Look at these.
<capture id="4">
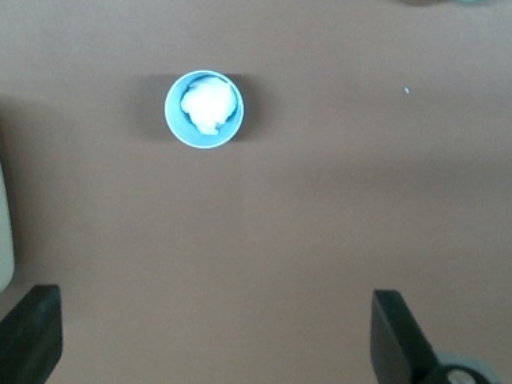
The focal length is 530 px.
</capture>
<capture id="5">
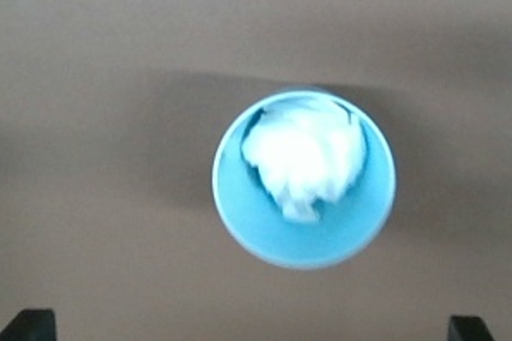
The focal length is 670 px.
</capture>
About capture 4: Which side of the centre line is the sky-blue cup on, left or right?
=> left
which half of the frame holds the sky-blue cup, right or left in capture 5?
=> right
